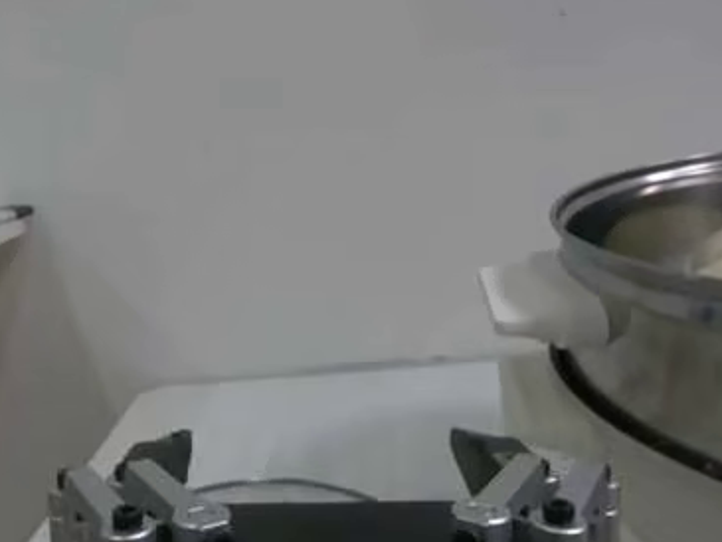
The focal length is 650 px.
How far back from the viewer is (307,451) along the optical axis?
1.813ft

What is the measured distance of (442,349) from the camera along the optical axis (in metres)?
0.69

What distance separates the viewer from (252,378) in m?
0.71

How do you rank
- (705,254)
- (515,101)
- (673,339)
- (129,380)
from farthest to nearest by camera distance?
(129,380) > (515,101) > (705,254) > (673,339)

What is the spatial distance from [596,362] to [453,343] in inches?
15.66

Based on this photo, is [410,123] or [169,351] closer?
[410,123]

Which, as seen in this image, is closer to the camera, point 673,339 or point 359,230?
point 673,339

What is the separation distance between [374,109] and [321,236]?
135mm

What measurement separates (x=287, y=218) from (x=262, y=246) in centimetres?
4.1

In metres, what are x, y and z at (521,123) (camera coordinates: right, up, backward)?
(0.146, 0.136, -0.625)

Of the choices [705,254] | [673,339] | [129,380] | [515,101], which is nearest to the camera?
[673,339]

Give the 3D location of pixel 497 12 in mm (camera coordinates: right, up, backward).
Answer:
(119, 229, -599)

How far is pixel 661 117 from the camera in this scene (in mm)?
618

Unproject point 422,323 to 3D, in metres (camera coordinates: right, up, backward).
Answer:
(0.062, -0.055, -0.686)

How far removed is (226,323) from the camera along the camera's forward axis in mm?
698

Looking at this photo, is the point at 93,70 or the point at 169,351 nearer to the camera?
the point at 93,70

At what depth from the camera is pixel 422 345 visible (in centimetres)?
69.3

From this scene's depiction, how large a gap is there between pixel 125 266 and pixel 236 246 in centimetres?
12.8

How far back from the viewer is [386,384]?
2.155ft

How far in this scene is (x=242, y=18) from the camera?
612mm

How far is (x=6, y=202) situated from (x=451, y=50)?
0.49 metres

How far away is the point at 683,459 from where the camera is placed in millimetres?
251

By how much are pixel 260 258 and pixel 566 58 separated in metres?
0.34
